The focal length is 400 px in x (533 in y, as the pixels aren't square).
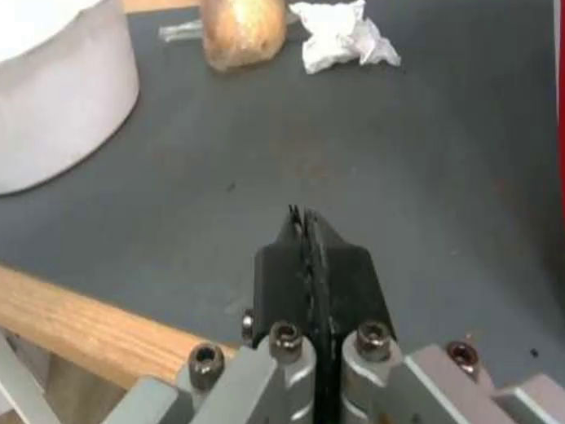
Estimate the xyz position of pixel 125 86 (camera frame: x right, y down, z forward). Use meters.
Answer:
(-0.159, -0.096, 0.402)

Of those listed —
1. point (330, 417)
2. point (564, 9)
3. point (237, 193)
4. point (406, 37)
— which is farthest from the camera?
point (406, 37)

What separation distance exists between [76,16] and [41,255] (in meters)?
0.149

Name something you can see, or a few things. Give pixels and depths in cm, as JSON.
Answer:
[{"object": "white round bowl", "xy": [16, 99], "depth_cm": 31.5}, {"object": "small beige-filled plastic bag", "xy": [244, 18], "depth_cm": 40.9}, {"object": "crumpled white tissue", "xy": [342, 32], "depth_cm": 37.0}]

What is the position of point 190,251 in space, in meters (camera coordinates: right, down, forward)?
(-0.063, 0.020, 0.272)

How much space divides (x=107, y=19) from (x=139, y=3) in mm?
357

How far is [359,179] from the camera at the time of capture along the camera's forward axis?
0.915ft

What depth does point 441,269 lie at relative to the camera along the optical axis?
0.718ft

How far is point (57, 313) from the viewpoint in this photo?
0.864 ft

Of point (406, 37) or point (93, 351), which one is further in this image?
point (406, 37)

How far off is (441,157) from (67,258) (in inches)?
11.02

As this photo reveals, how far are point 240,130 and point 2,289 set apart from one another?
8.28 inches

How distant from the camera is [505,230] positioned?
226 millimetres

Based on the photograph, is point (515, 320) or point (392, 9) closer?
point (515, 320)

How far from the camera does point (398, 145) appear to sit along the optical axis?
0.967ft

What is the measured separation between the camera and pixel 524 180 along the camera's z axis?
24.7 cm

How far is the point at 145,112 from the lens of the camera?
41.5 cm

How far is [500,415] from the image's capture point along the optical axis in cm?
6.7
